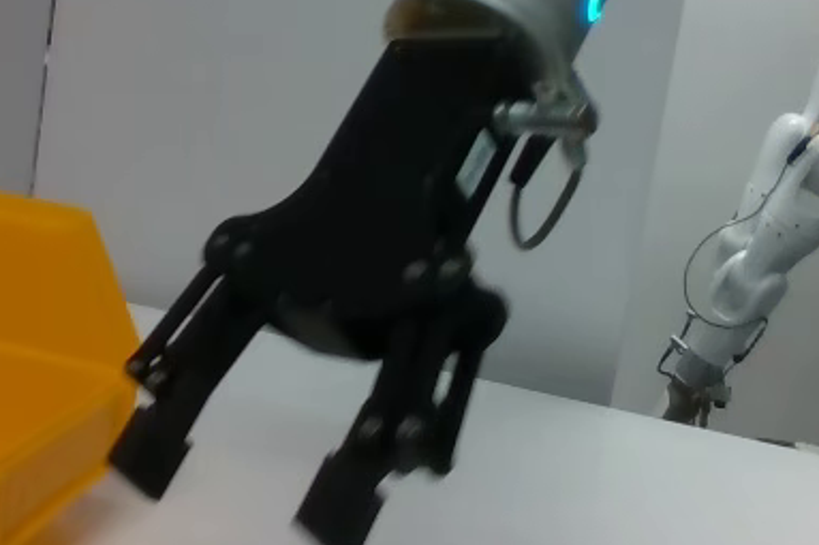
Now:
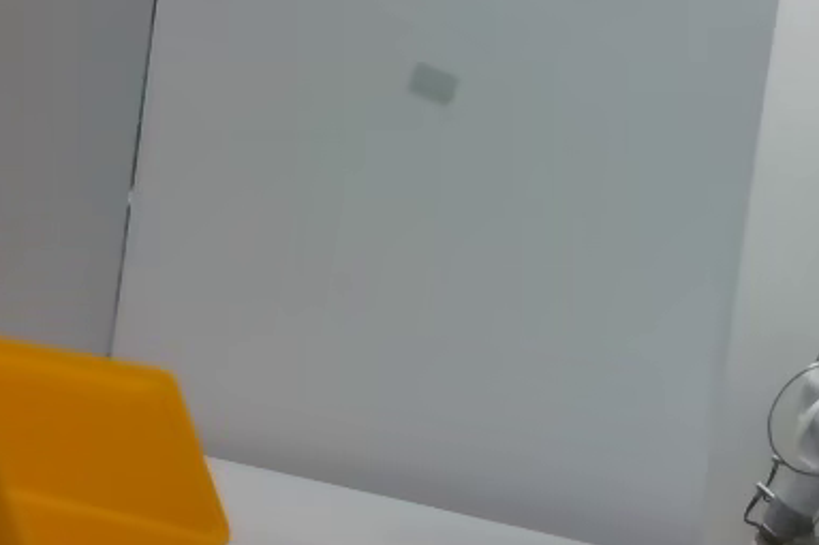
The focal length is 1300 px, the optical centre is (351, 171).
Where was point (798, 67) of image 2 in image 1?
out of view
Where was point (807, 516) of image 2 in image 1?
[717, 366]
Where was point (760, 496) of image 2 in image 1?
[673, 348]
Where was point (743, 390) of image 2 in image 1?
[661, 247]
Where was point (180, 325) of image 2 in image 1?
[102, 173]
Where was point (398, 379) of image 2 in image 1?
hidden
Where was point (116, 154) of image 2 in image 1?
out of view
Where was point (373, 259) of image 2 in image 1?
[298, 107]
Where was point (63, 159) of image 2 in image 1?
out of view
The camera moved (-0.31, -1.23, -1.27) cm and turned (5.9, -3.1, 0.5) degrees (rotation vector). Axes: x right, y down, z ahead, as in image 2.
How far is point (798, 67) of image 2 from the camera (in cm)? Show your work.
Same point in image 1: out of view, so can't triangulate
Estimated depth ≈ 226.5 cm
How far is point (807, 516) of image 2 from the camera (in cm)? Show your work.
Same point in image 1: (717, 366)
Lens distortion: small
With the camera's turn undone = (717, 366) rotated by (-5.9, 3.1, -0.5) degrees = (805, 507)
Shift in y = 507 − 516 = -9 px, too small to triangulate
Estimated depth ≈ 185.2 cm
